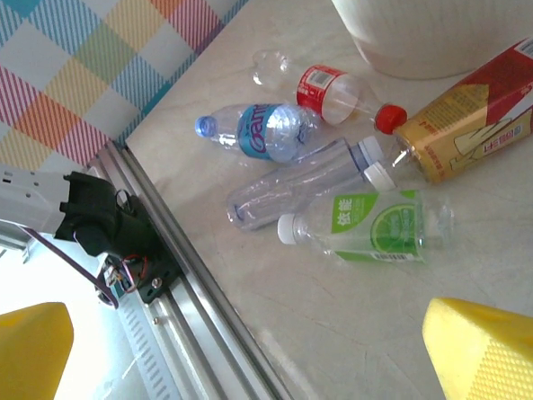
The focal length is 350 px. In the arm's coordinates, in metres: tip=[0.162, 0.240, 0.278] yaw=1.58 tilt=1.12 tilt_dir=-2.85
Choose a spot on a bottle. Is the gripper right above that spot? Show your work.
Bottle: at (324, 89)
Spot straight below the gripper: (414, 383)
Gap right in the image ≈ -0.011 m
Gap up in the image ≈ 0.292 m
Image right, in the arm's axes = (cos(yaw), sin(yaw)) = (cos(1.58), sin(1.58)) = (-0.009, 1.000)
Image up, in the arm's axes = (-sin(yaw), cos(yaw)) = (-1.000, -0.009)
Move = gap right * image right + gap up * image up = -0.011 * (-0.009, 1.000) + 0.292 * (-1.000, -0.009) = (-0.292, -0.014) m
New position = tip + move = (0.162, 0.240) + (-0.292, -0.014) = (-0.130, 0.226) m
Length of the move = sqrt((-0.292)^2 + (-0.014)^2) = 0.292 m
Lined up (within 0.02 m)? 0.292 >= 0.02, so no
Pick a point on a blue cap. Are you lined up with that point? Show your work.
Blue cap: at (206, 125)
Spot straight below the gripper: (414, 383)
Gap right in the image ≈ -0.193 m
Gap up in the image ≈ 0.341 m
Image right, in the arm's axes = (cos(yaw), sin(yaw)) = (cos(1.58), sin(1.58)) = (-0.009, 1.000)
Image up, in the arm's axes = (-sin(yaw), cos(yaw)) = (-1.000, -0.009)
Move = gap right * image right + gap up * image up = -0.193 * (-0.009, 1.000) + 0.341 * (-1.000, -0.009) = (-0.339, -0.196) m
New position = tip + move = (0.162, 0.240) + (-0.339, -0.196) = (-0.177, 0.044) m
Length of the move = sqrt((-0.339)^2 + (-0.196)^2) = 0.392 m
Lined up (within 0.02 m)? 0.392 >= 0.02, so no
